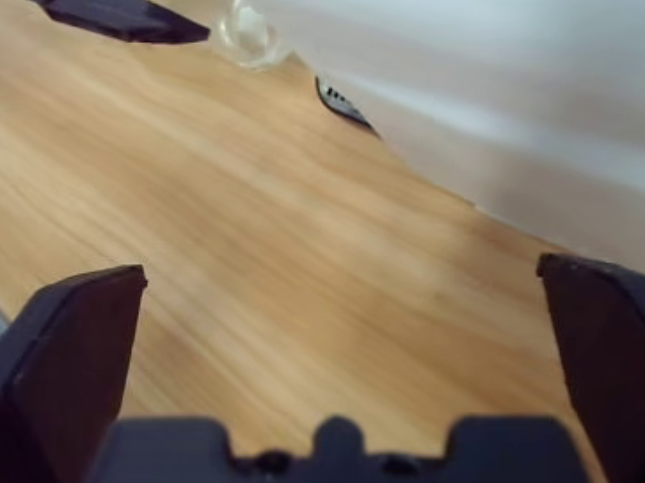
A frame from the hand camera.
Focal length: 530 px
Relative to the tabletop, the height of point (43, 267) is 0.0 in.
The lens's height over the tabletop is 12.1 in.
